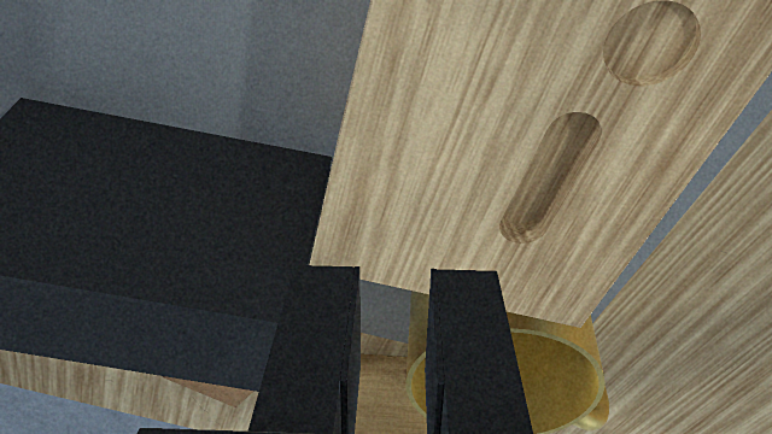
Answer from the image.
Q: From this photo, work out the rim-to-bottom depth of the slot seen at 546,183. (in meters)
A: approx. 0.009 m
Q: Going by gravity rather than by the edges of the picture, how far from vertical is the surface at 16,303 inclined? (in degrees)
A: approx. 90 degrees
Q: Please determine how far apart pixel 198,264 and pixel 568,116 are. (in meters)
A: approx. 0.122 m
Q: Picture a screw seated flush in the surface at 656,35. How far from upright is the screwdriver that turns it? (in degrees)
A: approx. 0 degrees
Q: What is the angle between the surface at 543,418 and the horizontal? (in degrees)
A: approx. 90 degrees
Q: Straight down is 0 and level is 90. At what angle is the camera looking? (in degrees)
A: approx. 42 degrees
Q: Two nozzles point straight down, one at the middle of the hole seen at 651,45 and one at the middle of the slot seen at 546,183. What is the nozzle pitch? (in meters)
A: approx. 0.043 m
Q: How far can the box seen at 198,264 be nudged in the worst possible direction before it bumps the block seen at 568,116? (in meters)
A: approx. 0.011 m
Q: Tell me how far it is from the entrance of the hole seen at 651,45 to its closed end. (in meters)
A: approx. 0.003 m
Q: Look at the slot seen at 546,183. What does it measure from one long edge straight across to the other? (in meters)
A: approx. 0.014 m
